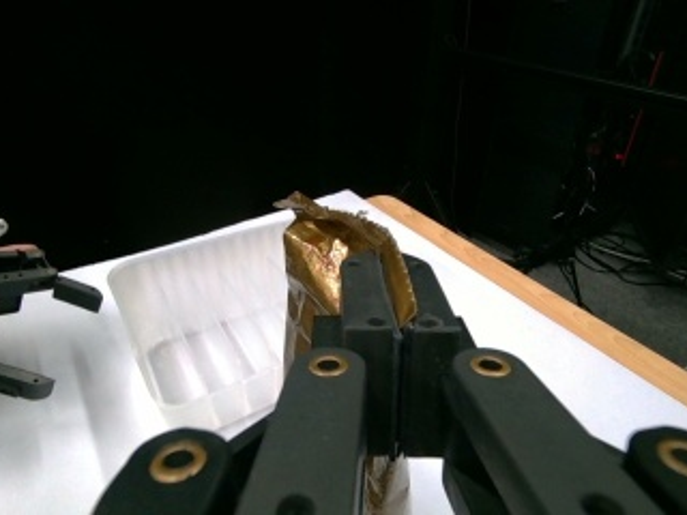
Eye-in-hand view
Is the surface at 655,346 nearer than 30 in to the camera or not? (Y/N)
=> N
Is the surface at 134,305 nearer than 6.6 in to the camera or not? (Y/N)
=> N
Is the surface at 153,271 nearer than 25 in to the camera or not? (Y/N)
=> Y
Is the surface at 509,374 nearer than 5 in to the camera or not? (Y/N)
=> Y
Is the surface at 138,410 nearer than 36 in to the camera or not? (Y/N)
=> Y
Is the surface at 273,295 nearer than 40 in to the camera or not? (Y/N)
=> Y
